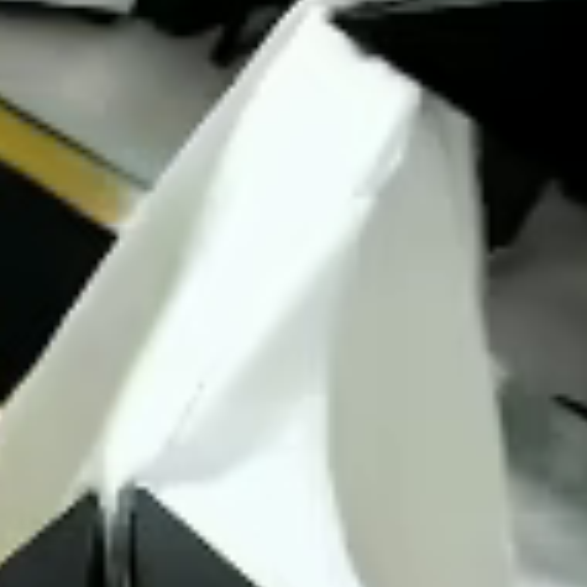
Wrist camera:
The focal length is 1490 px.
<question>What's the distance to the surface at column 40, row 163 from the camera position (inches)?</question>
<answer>I'd say 43.0in.</answer>
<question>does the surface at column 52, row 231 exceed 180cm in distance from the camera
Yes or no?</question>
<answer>No</answer>
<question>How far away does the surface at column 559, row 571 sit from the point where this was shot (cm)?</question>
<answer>I'd say 102.6cm.</answer>
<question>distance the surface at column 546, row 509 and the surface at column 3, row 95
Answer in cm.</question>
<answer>About 50.8cm.</answer>
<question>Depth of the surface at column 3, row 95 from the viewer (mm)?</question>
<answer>The surface at column 3, row 95 sits about 1135mm away.</answer>
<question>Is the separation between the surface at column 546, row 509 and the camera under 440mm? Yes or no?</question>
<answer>No</answer>
